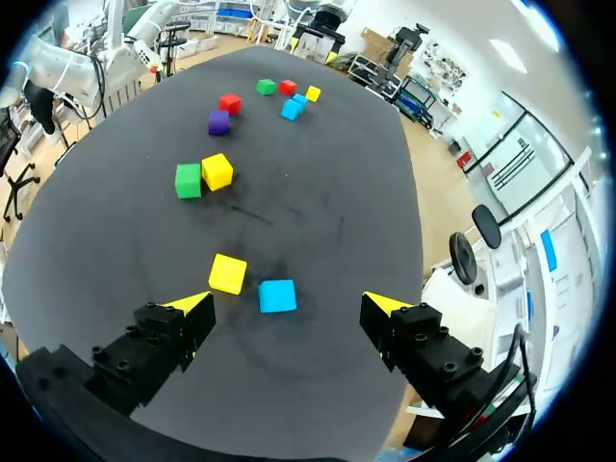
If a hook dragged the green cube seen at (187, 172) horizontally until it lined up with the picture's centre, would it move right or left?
Right
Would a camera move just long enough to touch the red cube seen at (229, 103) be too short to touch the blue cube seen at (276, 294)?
No
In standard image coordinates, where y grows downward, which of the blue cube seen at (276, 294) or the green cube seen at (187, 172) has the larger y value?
The blue cube
